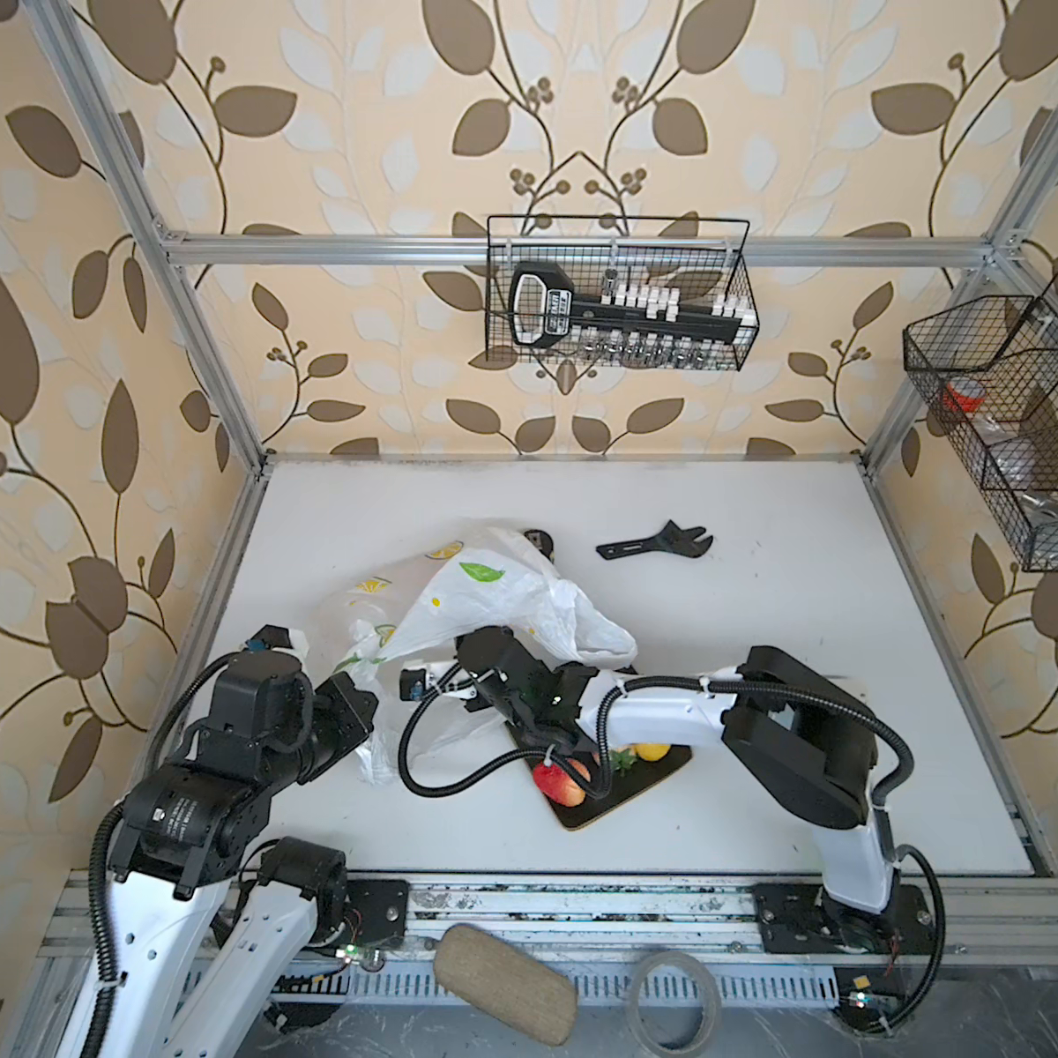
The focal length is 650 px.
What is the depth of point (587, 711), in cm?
63.4
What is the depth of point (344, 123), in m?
0.828
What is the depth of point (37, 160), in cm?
73.3
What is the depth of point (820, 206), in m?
0.902
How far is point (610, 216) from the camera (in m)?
0.920
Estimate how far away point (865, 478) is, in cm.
122.0
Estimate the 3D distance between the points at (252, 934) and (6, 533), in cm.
48.1
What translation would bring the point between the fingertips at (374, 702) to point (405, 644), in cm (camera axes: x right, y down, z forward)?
2.5, -5.5, 4.7
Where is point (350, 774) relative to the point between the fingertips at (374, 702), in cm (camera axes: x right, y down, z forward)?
-0.9, 5.5, -6.2
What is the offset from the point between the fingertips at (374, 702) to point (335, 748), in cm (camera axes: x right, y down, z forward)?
-1.1, 1.3, -10.8
